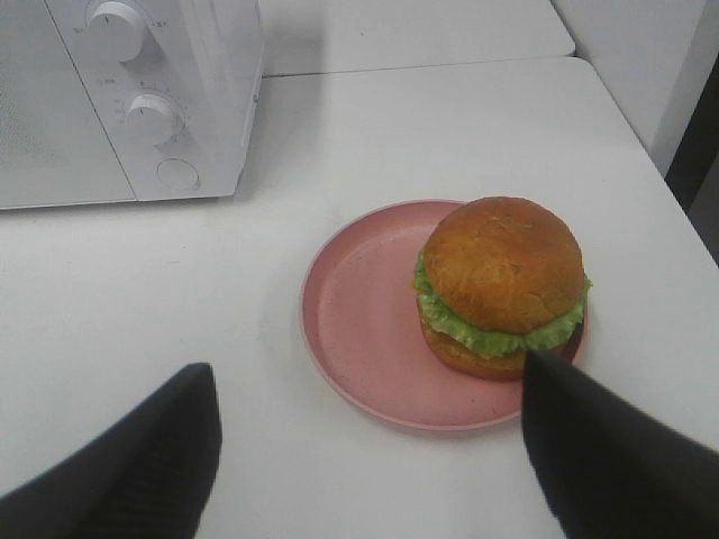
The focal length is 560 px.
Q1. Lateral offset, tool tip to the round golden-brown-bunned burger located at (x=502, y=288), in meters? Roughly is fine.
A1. The TCP must translate sideways to align with the round golden-brown-bunned burger located at (x=502, y=288), by 0.09 m to the right.

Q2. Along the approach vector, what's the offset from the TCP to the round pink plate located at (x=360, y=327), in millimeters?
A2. The along-axis distance from the fingertips to the round pink plate located at (x=360, y=327) works out to 273 mm.

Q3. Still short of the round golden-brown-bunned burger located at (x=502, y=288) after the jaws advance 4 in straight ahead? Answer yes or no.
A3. Yes.

